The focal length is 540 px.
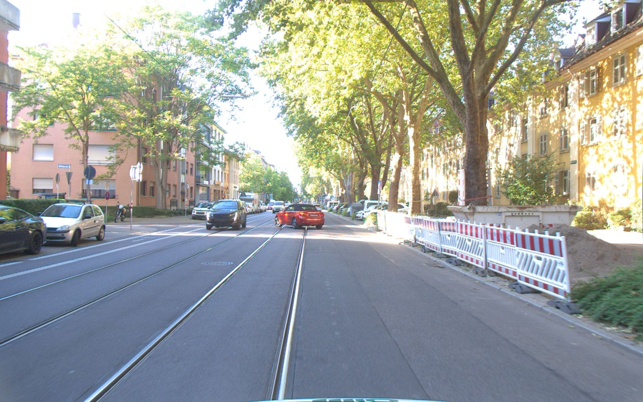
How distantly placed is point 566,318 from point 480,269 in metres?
4.52

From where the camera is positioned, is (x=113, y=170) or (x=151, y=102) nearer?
(x=113, y=170)

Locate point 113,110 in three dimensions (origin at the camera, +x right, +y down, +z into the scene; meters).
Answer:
(-15.18, -5.94, 38.51)

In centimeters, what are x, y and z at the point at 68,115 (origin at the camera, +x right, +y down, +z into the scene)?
(-1853, -562, 3878)

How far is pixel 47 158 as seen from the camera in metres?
47.8

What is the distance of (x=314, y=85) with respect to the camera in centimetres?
3417

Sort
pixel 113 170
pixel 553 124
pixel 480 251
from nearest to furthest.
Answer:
pixel 480 251 → pixel 553 124 → pixel 113 170

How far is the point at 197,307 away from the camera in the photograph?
794cm

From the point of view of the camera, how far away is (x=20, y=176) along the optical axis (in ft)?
156

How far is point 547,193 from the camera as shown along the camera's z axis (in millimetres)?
36981

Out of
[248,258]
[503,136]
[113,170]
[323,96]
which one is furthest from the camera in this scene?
[503,136]

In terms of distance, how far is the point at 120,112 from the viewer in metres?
39.9

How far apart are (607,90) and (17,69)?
31.9 m

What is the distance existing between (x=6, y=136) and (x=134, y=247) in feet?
37.3

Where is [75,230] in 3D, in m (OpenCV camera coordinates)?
(-8.75, 1.08, 18.81)

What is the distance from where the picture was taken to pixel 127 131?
39.0 meters

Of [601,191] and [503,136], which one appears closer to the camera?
[601,191]

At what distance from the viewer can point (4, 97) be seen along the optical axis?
88.1 feet

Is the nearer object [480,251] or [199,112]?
[480,251]

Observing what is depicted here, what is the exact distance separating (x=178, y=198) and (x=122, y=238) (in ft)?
134

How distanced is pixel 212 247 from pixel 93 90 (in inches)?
971

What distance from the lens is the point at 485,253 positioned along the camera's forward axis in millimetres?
12428

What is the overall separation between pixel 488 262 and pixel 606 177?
77.2 ft
